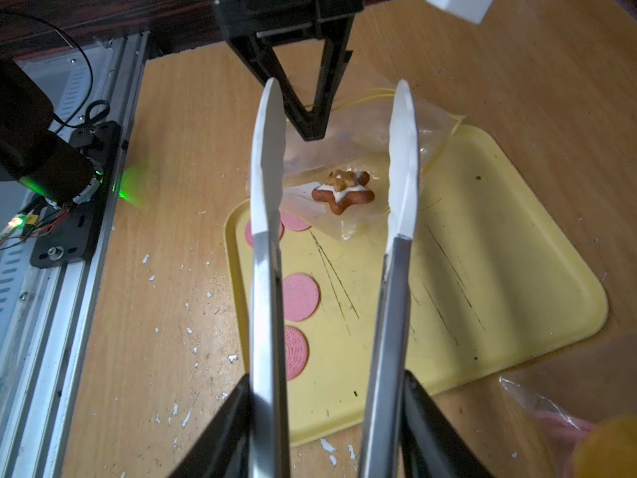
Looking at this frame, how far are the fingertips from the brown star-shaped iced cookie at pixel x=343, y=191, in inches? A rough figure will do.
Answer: Roughly 8 inches.
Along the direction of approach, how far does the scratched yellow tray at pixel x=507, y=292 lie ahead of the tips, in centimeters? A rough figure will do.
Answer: Roughly 13 centimeters.
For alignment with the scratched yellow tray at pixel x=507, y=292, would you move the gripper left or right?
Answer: Right.
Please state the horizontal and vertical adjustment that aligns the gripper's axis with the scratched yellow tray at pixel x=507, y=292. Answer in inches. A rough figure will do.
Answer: 6 inches to the right and 3 inches down.
